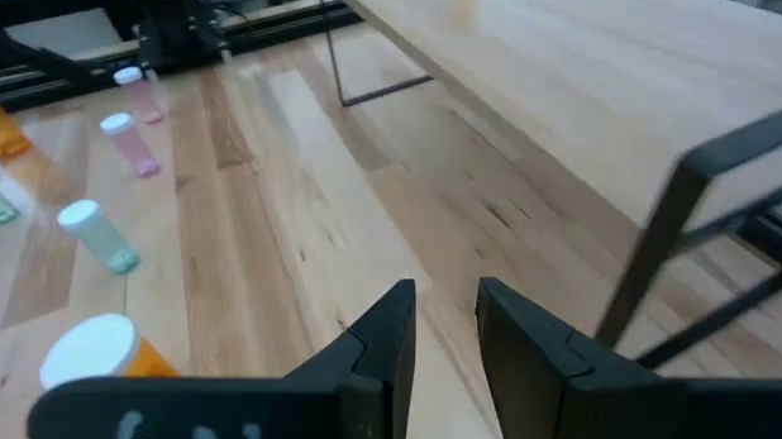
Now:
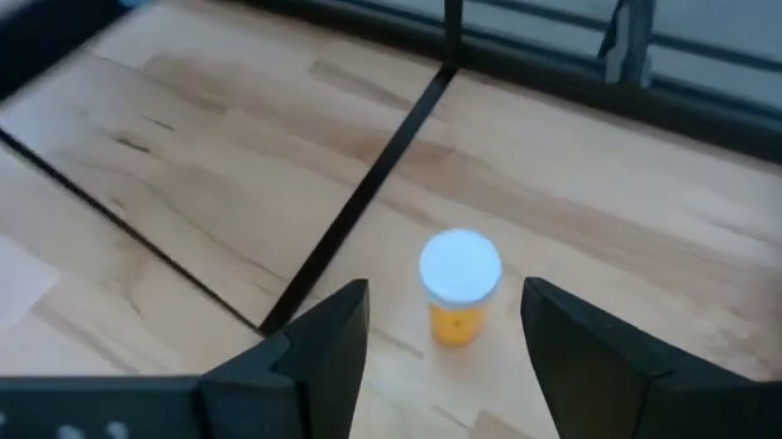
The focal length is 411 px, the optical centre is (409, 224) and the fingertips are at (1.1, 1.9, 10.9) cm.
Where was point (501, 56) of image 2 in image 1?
out of view
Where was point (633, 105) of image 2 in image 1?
out of view
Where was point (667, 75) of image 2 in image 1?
out of view
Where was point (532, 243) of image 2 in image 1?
out of view
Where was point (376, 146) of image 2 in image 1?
[695, 312]
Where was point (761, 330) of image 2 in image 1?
out of view
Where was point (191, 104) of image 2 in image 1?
[547, 205]
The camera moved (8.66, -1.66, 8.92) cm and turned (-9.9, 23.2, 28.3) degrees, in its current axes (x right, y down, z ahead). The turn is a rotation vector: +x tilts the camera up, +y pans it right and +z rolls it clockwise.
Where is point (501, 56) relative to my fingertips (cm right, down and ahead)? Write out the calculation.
Match in image 1: out of view, so can't triangulate
Depth ~ 25.2 cm
Right of the camera = (x - centre x) * depth / focal length = (501 - 409) * 25.2 / 411 = 5.6 cm
Down from the camera = (y - centre y) * depth / focal length = (56 - 224) * 25.2 / 411 = -10.3 cm
From the fingertips = (right, down, depth) - fingertips = (5.6, -10.3, 25.2) - (1.1, 1.9, 10.9) = (4.5, -12.2, 14.3) cm
Is that point where the fingertips would close? no
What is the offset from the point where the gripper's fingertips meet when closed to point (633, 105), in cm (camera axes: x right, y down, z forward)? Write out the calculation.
Match in image 1: out of view, so can't triangulate
Depth ~ 23.1 cm
Right of the camera ~ 12.7 cm
Down from the camera ~ -6.8 cm
From the fingertips = (right, down, depth) - fingertips = (12.7, -6.8, 23.1) - (1.1, 1.9, 10.9) = (11.6, -8.7, 12.2) cm
Is that point where the fingertips would close? no
